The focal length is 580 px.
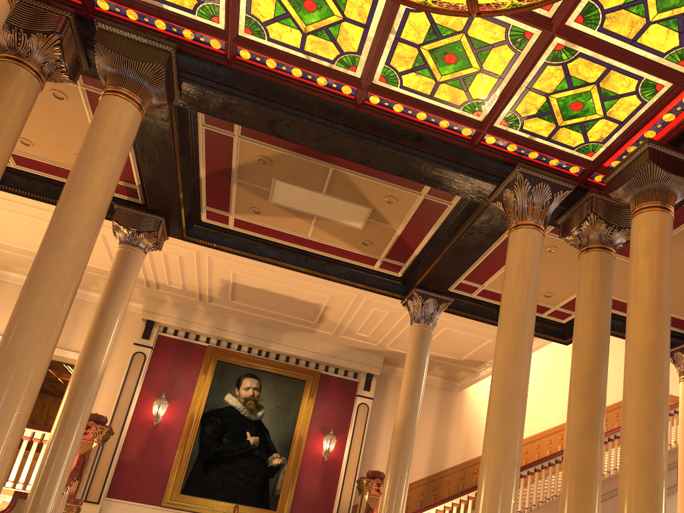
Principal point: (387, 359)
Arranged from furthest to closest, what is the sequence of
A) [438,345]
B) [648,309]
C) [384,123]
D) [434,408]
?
[434,408] → [438,345] → [384,123] → [648,309]

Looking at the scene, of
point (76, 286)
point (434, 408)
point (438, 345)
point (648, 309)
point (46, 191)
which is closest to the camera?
point (76, 286)

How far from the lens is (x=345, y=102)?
5692 mm

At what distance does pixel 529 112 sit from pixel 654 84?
1.07 metres

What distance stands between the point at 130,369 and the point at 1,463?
8.38 m

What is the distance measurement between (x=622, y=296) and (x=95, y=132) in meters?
7.08

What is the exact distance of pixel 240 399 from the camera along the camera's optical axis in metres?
12.5

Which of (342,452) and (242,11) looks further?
(342,452)

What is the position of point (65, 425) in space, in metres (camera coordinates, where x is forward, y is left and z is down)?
(7.02, 3.89, 0.79)

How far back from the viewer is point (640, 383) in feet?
15.4

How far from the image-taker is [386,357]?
13.4 metres

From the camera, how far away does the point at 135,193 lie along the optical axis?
8.07m

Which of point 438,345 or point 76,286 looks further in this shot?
point 438,345

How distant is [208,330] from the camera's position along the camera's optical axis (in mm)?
12365

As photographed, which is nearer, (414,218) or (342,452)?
(414,218)

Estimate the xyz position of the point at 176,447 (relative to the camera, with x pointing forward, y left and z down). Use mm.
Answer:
(11934, 4326, 1792)

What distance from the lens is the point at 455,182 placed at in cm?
618

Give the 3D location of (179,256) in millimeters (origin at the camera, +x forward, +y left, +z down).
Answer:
(9999, 3613, -1787)

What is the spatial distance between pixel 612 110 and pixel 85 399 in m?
6.65

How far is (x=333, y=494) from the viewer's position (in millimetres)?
12578

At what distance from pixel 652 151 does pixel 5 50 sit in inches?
218

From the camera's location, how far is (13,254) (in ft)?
36.6

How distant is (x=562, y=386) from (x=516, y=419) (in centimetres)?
1058
